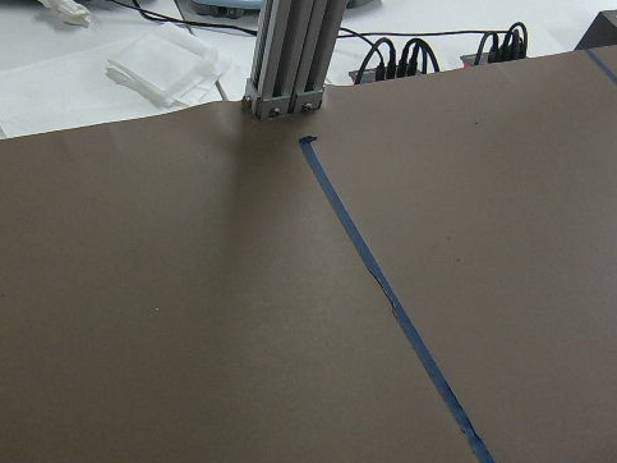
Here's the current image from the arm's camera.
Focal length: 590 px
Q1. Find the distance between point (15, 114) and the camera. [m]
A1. Estimated at 0.63 metres.

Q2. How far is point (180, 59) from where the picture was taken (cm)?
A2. Point (180, 59) sits about 71 centimetres away.

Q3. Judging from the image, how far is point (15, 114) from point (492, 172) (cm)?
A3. About 49 centimetres apart.

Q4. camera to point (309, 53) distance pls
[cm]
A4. Point (309, 53) sits about 51 centimetres away.

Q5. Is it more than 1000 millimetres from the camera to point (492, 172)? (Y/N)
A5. N

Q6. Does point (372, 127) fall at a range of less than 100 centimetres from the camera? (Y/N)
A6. Y

